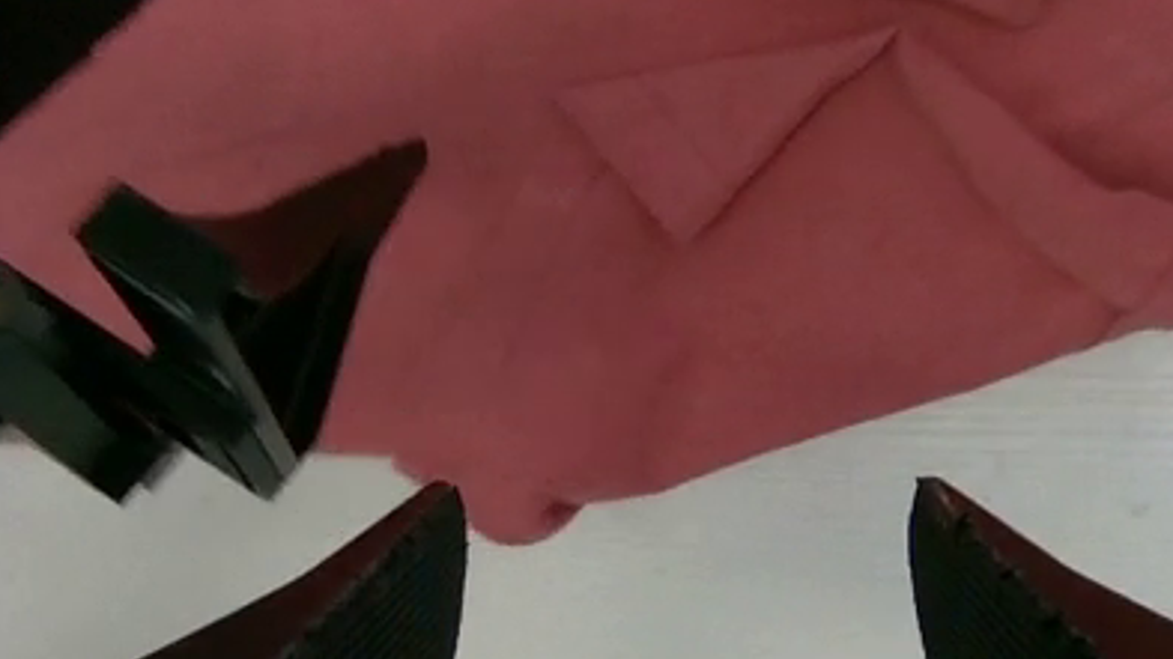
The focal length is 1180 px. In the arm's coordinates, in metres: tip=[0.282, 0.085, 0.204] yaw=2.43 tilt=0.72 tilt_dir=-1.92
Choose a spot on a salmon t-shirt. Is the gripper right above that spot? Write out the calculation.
Salmon t-shirt: at (887, 7)
Spot straight below the gripper: (907, 264)
Error right in the picture ≈ -0.008 m
Error up in the picture ≈ 0.070 m
Picture right, in the arm's axes = (cos(yaw), sin(yaw)) = (cos(2.43), sin(2.43)) = (-0.757, 0.653)
Picture up, in the arm's axes = (-sin(yaw), cos(yaw)) = (-0.653, -0.757)
Move = error right × picture right + error up × picture up = -0.008 × (-0.757, 0.653) + 0.070 × (-0.653, -0.757) = (-0.040, -0.058) m
Goal = tip + move = (0.282, 0.085) + (-0.040, -0.058) = (0.242, 0.027) m
Length of the move = √((-0.040)² + (-0.058)²) = 0.070 m
Lined up (within 0.02 m)? 0.070 ≥ 0.02, so no
